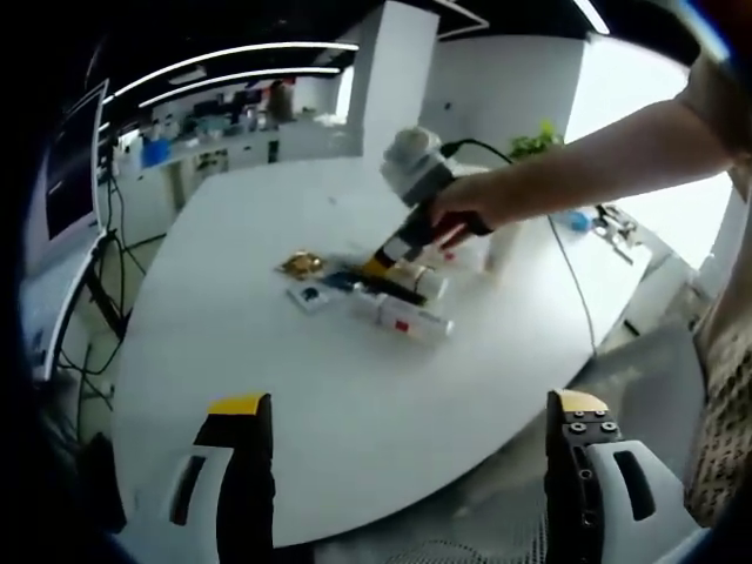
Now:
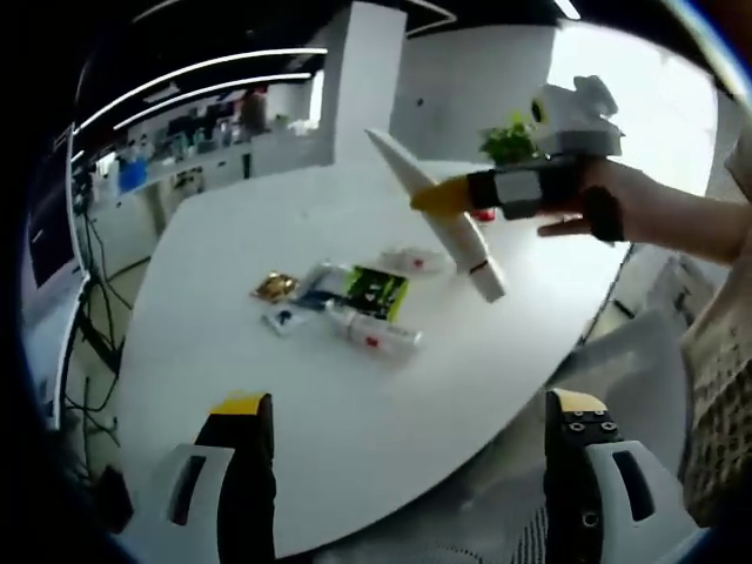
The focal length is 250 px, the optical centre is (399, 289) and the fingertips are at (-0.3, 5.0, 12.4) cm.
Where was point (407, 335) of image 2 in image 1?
[438, 322]
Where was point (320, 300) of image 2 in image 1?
[347, 281]
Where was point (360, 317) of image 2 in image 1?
[391, 300]
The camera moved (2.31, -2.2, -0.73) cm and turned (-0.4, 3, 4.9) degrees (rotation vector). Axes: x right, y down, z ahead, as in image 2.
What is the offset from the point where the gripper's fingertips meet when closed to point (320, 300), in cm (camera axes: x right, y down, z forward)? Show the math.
In image 1: (347, 281)
Lens distortion: small
Corrected for the turn = (347, 281) rotated by (0.4, -3, -4.9) degrees = (333, 284)
Parallax in y = 284 - 300 = -16 px
Pixels from centre = 284 - 289 = -5 px
Depth = (focal length × move down - pixels from centre × move ahead) / parallax = (250 × (-2.2) - (-5) × (-0.73)) / (-16) = (-550 - 3.65) / (-16) = -553.65 / (-16) = 34.6 cm
Right of the camera ≈ -11.4 cm
Down from the camera ≈ 1.5 cm
Offset = (right, down, depth) - fingertips = (-11.4, 1.5, 34.6) - (-0.3, 5.0, 12.4) = (-11.1, -3.5, 22.2) cm
If I closed now, would that point be between the fingertips? no
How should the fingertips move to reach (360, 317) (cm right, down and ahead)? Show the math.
In image 1: (391, 300)
Lens distortion: small
Corrected for the turn = (391, 300) rotated by (0.4, -3, -4.9) degrees = (379, 299)
Parallax in x = 379 - 360 = 19 px
Pixels from centre = 379 - 399 = -20 px
Depth = (focal length × move right - pixels from centre × move ahead) / parallax = (250 × 2.31 - (-20) × (-0.73)) / 19 = (577.5 - 14.6) / 19 = 562.9 / 19 = 29.6 cm
Right of the camera = (x - centre x) × depth / focal length = (360 - 399) × 29.6 / 250 = -4.6 cm
Down from the camera = (y - centre y) × depth / focal length = (317 - 289) × 29.6 / 250 = 3.3 cm
Offset = (right, down, depth) - fingertips = (-4.6, 3.3, 29.6) - (-0.3, 5.0, 12.4) = (-4.3, -1.7, 17.2) cm
If I closed now, would that point be between the fingertips? no
